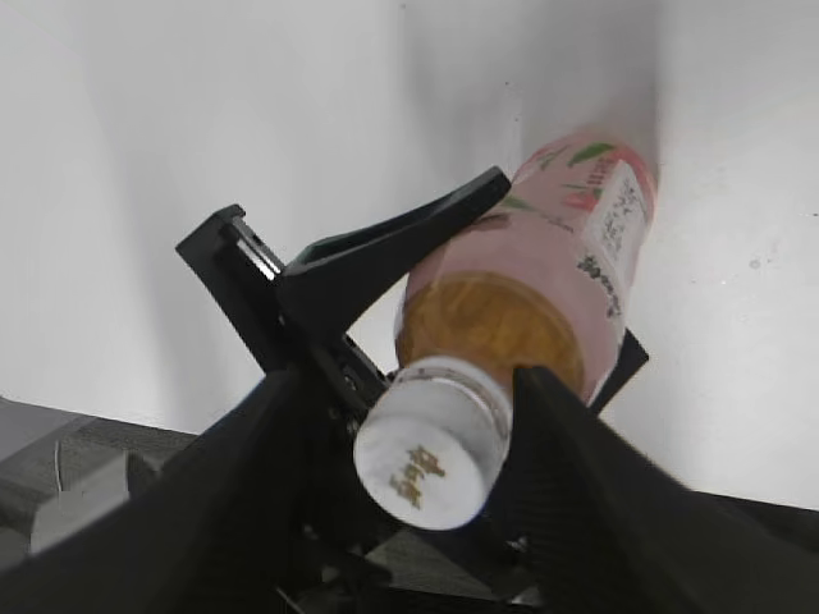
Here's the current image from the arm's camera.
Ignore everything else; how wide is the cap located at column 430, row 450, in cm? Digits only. 3.0
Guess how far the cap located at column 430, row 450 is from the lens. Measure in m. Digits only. 0.131
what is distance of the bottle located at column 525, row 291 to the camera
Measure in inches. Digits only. 6.4
